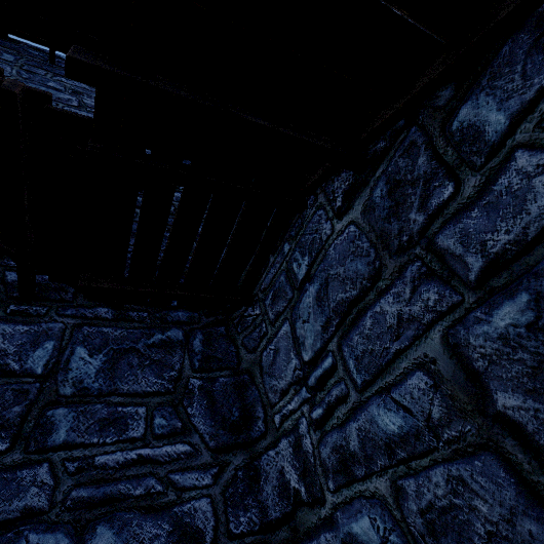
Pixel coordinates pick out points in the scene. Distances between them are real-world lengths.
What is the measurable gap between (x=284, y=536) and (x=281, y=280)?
81.2 inches

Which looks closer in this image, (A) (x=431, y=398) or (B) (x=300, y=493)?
(A) (x=431, y=398)

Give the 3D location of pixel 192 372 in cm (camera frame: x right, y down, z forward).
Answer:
(-84, 107, 355)

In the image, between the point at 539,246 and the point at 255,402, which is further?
the point at 255,402

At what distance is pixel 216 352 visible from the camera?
379 cm

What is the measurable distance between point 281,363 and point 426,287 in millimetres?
1664

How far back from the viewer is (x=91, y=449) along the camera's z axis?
273cm

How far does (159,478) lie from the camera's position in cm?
277

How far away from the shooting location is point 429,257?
5.67 ft

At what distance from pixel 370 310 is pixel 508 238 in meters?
0.89

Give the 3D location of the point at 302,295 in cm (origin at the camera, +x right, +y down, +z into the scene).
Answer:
(27, 20, 284)

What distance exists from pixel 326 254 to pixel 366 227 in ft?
1.52

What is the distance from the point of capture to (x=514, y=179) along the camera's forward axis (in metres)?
1.39

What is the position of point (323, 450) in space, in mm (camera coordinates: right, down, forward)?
(371, 1259, 2329)

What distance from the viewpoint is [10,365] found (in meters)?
2.93

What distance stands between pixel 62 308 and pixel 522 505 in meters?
3.90

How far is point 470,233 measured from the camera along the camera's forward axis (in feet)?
5.04

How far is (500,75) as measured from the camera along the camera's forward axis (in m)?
1.49

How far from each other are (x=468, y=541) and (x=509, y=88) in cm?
199

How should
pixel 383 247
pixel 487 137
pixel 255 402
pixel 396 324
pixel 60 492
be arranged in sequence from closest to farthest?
pixel 487 137
pixel 396 324
pixel 383 247
pixel 60 492
pixel 255 402

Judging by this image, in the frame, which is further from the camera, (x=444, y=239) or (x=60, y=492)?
(x=60, y=492)

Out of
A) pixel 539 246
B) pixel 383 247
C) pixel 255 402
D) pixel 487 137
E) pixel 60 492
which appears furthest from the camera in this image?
pixel 255 402

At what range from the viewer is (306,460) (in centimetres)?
250
